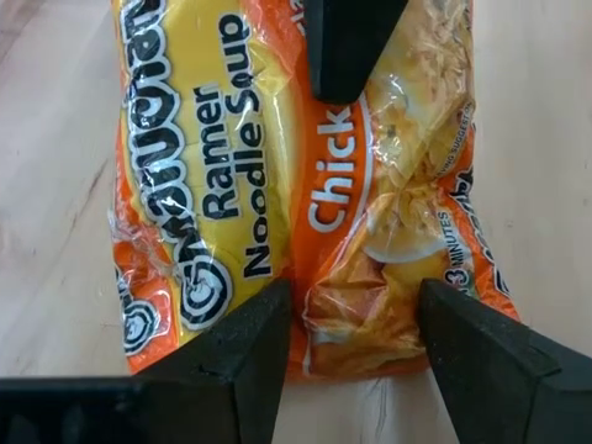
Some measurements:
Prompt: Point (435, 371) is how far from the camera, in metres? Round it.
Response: 0.09 m

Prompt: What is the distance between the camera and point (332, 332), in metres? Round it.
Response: 0.10 m

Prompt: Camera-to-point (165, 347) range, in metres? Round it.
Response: 0.10 m

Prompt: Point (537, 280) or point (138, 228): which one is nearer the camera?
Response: point (138, 228)

